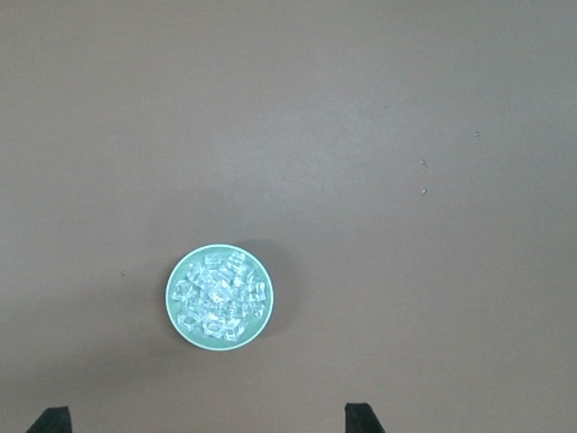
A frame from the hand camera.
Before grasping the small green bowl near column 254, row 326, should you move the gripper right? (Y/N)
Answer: Y.
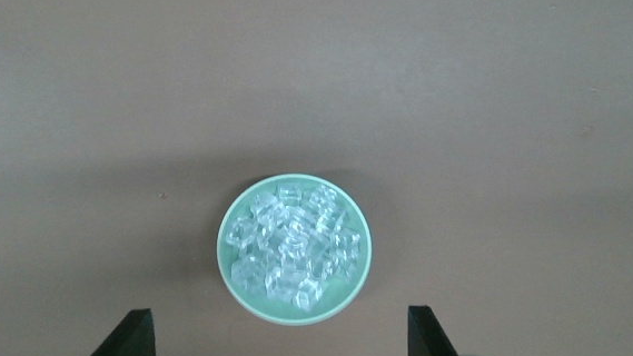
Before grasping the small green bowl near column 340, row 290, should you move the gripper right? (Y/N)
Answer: Y.
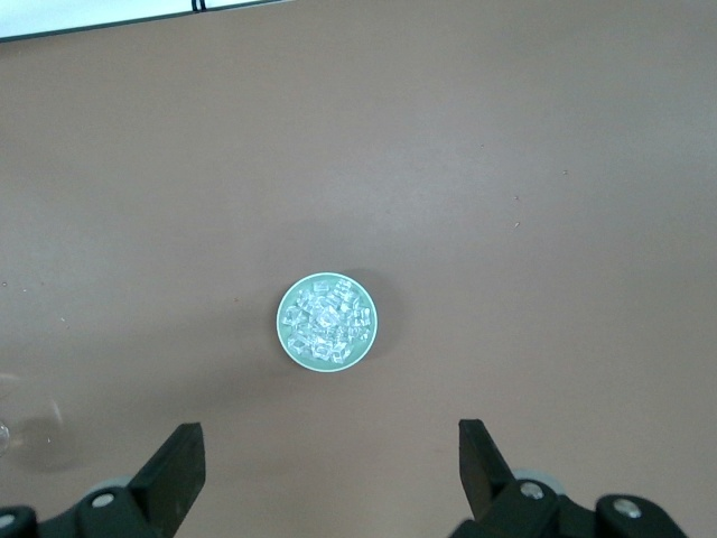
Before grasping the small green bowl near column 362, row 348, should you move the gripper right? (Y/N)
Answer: Y.
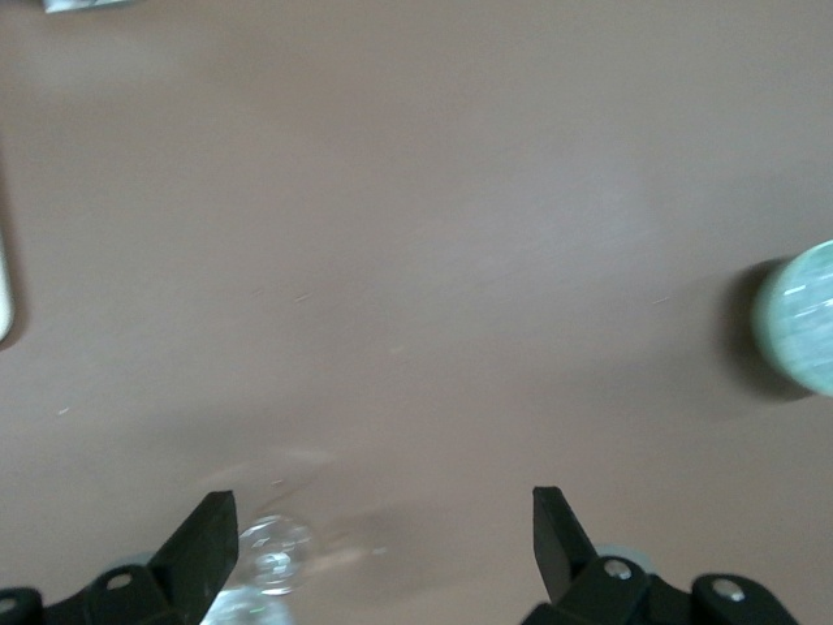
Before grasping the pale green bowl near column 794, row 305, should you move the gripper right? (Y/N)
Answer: Y.
